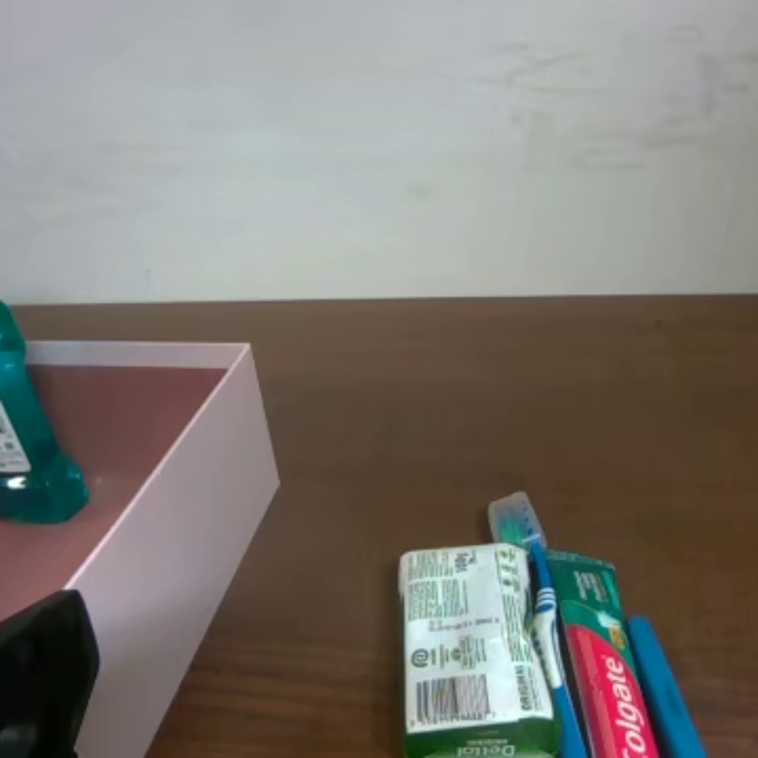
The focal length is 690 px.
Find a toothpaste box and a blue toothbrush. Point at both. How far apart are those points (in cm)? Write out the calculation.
Toothpaste box: at (617, 723), depth ≈ 24.1 cm
Blue toothbrush: at (514, 523), depth ≈ 34.5 cm
Offset across the image ≈ 5.4 cm
Depth offset = 34.5 - 24.1 = 10.4 cm
Straight-line distance = √(offset across the image² + depth offset²) = √(5.4² + 10.4²) = 11.7 cm
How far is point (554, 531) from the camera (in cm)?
35.6
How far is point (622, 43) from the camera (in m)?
0.515
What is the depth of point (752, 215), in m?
0.569
